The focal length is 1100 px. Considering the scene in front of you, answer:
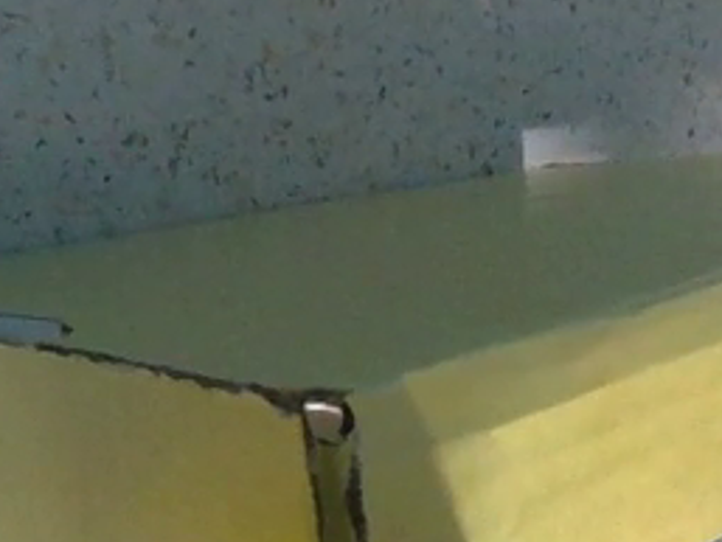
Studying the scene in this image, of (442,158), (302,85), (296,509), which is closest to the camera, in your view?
(296,509)

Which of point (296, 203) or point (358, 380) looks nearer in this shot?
point (358, 380)

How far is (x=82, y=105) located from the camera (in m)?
0.204

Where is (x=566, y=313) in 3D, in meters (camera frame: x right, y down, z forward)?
(0.020, 0.004, 0.109)

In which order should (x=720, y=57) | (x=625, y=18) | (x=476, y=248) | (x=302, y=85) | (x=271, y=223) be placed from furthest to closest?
(x=720, y=57) > (x=625, y=18) > (x=302, y=85) > (x=271, y=223) > (x=476, y=248)

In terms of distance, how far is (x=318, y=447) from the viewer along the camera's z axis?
0.083 m

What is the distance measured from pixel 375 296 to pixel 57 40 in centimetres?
10.3

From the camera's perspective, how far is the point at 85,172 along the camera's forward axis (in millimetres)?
206

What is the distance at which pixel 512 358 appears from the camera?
0.318 ft

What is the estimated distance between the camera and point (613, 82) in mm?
328

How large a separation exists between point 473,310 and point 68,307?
51 mm

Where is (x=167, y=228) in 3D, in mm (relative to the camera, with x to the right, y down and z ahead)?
(-40, -9, 221)

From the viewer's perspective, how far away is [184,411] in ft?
0.303

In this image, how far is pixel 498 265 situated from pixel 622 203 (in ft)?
0.203

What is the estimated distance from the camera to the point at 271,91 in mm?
236

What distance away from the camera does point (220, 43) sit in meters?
0.225

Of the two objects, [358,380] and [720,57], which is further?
[720,57]

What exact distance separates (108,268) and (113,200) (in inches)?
1.91

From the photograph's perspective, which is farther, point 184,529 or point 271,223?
point 271,223

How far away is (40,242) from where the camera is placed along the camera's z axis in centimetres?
20.1

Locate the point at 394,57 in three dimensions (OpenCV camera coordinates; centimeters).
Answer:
(0.7, -5.1, 26.2)

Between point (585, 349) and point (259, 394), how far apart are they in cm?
3.4
